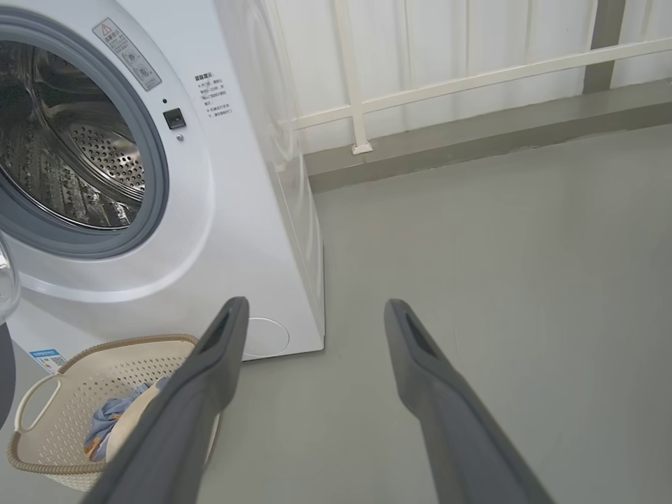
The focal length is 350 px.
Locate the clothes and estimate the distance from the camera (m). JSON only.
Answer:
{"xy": [113, 420], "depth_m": 0.534}

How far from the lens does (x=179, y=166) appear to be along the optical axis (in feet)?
1.40

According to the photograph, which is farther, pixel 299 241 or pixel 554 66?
pixel 554 66

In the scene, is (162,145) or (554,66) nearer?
(162,145)

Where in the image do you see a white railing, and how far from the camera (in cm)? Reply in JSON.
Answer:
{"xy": [490, 80], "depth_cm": 114.7}

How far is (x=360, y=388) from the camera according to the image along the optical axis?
0.57m

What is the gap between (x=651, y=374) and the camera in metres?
0.50

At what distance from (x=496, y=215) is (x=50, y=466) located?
0.98 meters

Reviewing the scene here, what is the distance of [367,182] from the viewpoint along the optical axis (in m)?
1.19

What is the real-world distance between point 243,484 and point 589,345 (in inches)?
21.89

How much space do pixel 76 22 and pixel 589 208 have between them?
99.7cm

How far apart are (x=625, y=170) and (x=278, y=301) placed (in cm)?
97.1

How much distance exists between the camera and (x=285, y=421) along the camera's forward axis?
0.55m

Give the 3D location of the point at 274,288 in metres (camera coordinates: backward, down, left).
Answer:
(-0.527, 0.055, 0.095)

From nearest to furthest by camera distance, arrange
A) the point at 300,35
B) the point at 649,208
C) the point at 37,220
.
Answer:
the point at 37,220 < the point at 649,208 < the point at 300,35

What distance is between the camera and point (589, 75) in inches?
48.99

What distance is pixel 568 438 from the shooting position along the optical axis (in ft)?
1.49

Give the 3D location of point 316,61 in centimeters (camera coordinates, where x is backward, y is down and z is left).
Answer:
(-110.4, -61.5, 6.2)

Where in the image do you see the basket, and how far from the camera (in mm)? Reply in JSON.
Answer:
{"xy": [68, 392], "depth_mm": 537}

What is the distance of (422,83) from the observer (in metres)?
1.18
